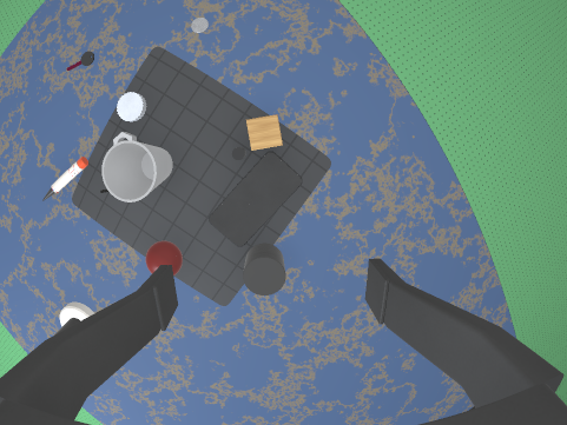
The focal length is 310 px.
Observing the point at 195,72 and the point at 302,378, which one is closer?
the point at 195,72

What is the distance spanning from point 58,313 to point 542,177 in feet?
6.035

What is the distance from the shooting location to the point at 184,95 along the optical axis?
1.357 ft

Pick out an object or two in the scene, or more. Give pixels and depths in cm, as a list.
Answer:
- key (84, 60): 38.4 cm
- block (264, 132): 39.2 cm
- cap (131, 106): 39.9 cm
- cylinder (264, 270): 41.7 cm
- marker (67, 177): 41.2 cm
- coin (199, 25): 38.8 cm

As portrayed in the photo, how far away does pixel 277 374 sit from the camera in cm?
53.1

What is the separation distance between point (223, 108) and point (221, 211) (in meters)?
0.149

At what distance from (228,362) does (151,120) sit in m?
0.435

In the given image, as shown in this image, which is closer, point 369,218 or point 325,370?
point 369,218

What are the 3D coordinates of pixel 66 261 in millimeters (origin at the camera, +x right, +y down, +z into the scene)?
(-391, 88, 461)

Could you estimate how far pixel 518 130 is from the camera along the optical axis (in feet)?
3.480

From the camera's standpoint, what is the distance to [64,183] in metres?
0.415

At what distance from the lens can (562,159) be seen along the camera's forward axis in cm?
110.0

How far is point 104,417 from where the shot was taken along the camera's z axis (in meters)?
0.555

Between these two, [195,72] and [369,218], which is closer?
[195,72]

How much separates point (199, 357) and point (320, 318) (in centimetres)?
23.3

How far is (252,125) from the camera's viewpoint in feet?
1.278

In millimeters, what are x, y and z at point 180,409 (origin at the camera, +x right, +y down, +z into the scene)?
(-217, 422, 547)

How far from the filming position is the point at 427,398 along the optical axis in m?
0.576
